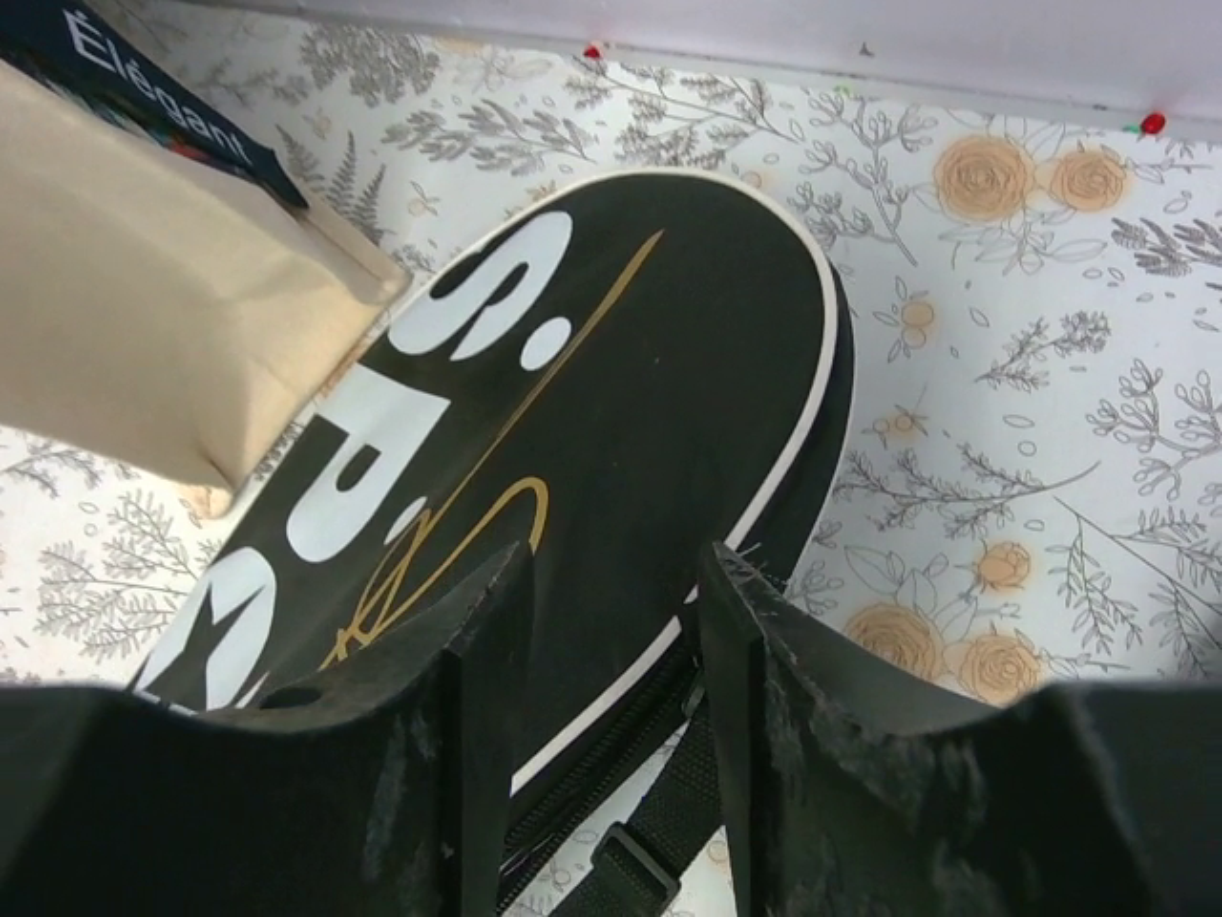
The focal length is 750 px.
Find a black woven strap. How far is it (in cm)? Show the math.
Position in the image: (642, 858)
Opposite edges: (634, 813), (695, 855)
Apparent span = √((695 − 634)² + (855 − 813)²) = 74 px
Physical span ≈ 1.9 cm
Depth = focal length × physical span ÷ apparent span = 750 × 1.9 ÷ 74 = 19.3 cm
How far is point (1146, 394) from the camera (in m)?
0.29
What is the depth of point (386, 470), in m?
0.26
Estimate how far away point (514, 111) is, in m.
0.36
